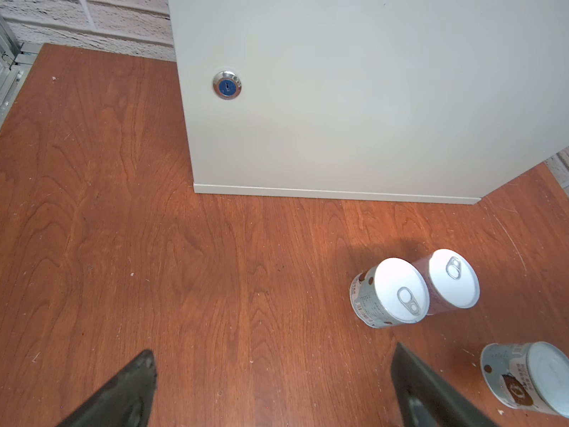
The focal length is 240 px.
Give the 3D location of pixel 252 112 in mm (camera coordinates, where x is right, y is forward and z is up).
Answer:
(-35, 256, 99)

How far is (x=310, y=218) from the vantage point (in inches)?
15.41

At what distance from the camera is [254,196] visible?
384 mm

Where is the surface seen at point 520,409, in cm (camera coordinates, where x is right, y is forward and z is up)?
(32.3, 33.3, -25.1)

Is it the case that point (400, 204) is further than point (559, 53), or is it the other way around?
point (400, 204)

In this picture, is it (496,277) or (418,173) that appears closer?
(418,173)

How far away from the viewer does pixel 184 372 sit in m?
0.26

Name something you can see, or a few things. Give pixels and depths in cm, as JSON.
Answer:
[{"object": "pink can", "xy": [452, 278], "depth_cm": 33.1}, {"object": "round lock", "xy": [227, 84], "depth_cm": 22.2}, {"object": "pale blue can", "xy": [394, 292], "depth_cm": 30.0}]

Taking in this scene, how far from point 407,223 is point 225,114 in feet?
1.16

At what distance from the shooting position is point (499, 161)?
38.3cm

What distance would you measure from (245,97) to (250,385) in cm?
29.5

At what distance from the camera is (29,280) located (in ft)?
0.86

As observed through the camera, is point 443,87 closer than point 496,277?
Yes

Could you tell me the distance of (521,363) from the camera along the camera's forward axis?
0.30 metres

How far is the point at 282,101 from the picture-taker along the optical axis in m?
0.25

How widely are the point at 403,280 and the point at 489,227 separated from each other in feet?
1.00

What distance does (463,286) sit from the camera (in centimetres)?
32.8

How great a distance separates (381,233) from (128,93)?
49.3 centimetres
